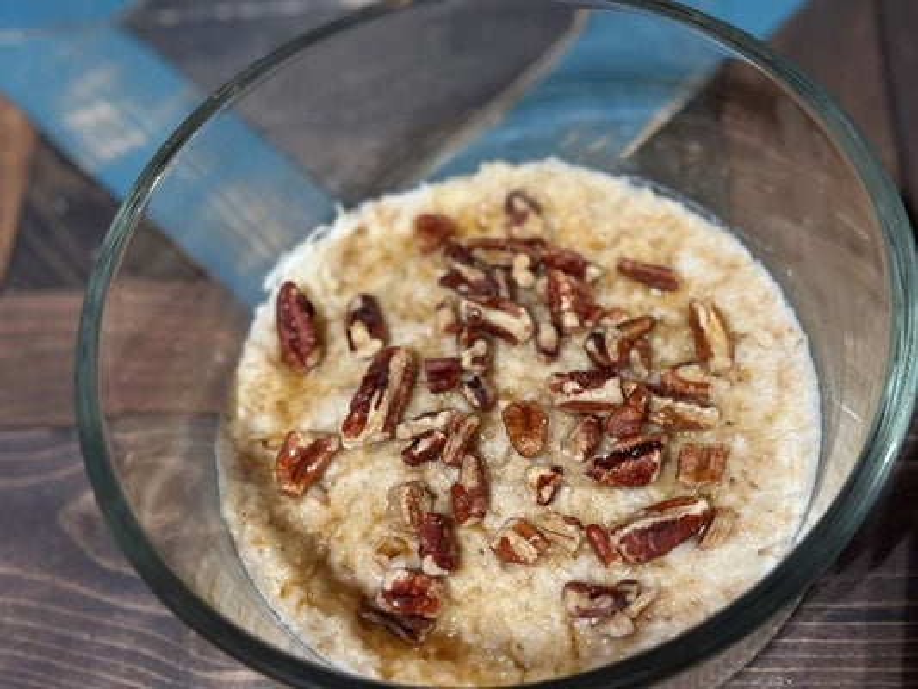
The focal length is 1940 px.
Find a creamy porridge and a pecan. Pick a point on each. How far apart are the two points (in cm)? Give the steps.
Creamy porridge: at (514, 429), depth ≈ 36.0 cm
Pecan: at (660, 527), depth ≈ 34.4 cm
Difference across the image ≈ 3.0 cm
Depth difference = 36.0 - 34.4 = 1.6 cm
Straight-line distance = √(difference across the image² + depth difference²) = √(3.0² + 1.6²) = 3.4 cm
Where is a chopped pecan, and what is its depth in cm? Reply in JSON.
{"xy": [379, 398], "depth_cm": 36.7}
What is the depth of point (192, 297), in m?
0.417
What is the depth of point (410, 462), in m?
0.360
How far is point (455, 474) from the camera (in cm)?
35.9
